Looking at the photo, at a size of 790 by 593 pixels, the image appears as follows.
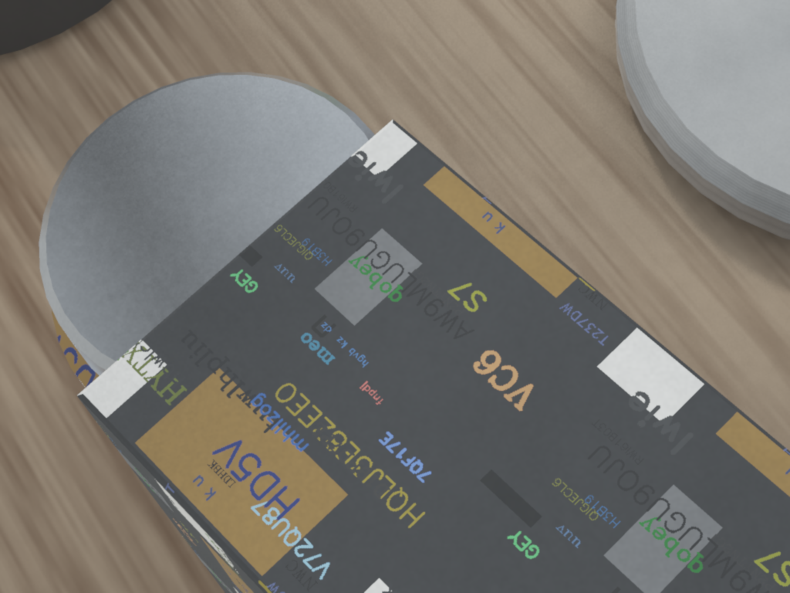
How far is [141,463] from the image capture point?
0.211 m

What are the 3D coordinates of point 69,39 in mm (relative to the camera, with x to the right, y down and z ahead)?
(-96, -76, 455)

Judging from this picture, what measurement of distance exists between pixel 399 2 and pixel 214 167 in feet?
0.524

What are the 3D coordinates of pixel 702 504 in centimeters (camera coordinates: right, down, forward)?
(4.0, 2.7, 20.0)

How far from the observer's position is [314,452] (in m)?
0.209

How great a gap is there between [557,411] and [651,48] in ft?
0.739

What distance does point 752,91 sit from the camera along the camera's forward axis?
404mm

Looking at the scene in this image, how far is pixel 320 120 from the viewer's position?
1.012 feet

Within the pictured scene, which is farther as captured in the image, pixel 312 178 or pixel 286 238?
pixel 312 178

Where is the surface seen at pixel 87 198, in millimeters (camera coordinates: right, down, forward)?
(-61, -19, 306)

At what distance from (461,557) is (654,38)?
0.245 metres

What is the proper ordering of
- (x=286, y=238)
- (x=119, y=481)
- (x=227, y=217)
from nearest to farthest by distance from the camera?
(x=286, y=238) → (x=227, y=217) → (x=119, y=481)

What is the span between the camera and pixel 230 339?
0.713ft

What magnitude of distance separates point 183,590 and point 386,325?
184 mm

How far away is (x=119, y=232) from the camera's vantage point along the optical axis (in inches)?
11.88

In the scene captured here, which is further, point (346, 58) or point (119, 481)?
point (346, 58)

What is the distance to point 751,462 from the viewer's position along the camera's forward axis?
0.202 meters

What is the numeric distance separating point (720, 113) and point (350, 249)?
0.206 meters

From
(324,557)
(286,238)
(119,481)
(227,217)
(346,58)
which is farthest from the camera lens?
(346,58)

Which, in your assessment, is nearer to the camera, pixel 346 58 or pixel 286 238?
pixel 286 238

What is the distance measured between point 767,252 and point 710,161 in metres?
0.029

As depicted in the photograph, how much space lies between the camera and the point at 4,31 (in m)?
0.441

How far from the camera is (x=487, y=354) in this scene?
0.213 m
